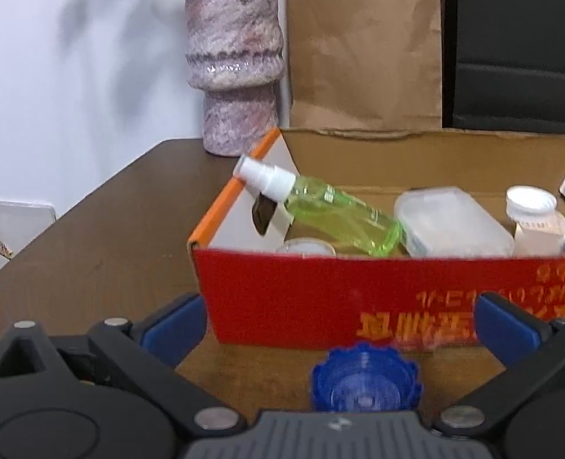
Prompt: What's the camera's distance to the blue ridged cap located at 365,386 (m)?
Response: 0.198 meters

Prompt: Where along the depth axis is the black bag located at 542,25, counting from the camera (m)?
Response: 0.386 meters

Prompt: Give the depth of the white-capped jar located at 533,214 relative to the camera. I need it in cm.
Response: 27.5 centimeters

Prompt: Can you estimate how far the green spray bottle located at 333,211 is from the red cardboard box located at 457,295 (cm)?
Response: 11.8 centimeters

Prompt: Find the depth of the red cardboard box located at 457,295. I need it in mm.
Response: 204 millimeters

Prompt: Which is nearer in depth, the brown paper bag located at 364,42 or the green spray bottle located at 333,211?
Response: The green spray bottle

